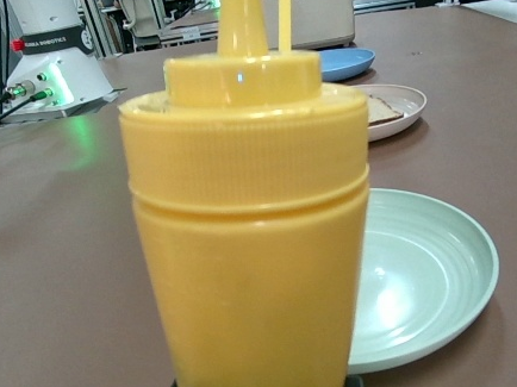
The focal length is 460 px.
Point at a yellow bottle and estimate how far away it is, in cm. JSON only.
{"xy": [247, 157], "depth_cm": 8.7}
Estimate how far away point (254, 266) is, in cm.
9.3
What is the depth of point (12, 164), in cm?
69.0
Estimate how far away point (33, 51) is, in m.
0.902
